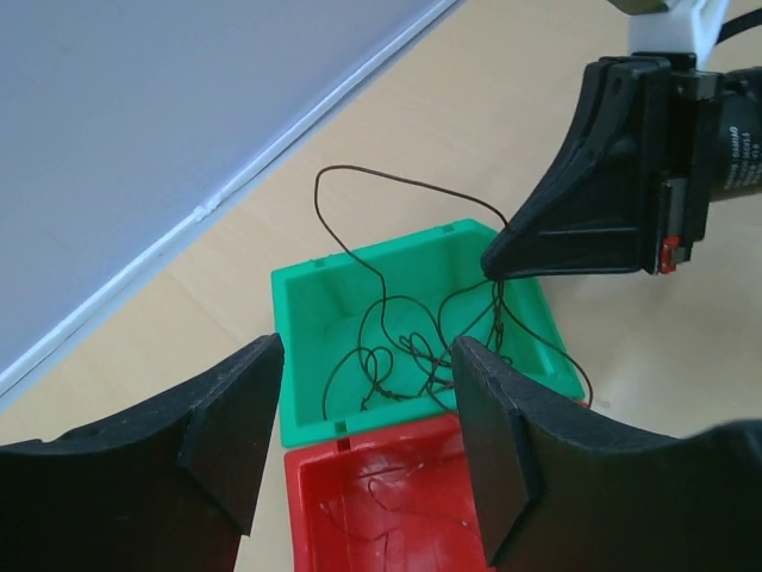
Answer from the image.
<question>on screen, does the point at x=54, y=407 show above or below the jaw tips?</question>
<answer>Below.</answer>
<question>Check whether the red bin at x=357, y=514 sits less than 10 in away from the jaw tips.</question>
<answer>Yes.</answer>
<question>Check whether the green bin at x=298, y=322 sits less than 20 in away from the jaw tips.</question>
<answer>Yes.</answer>
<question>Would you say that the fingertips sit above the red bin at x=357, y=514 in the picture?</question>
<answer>Yes.</answer>
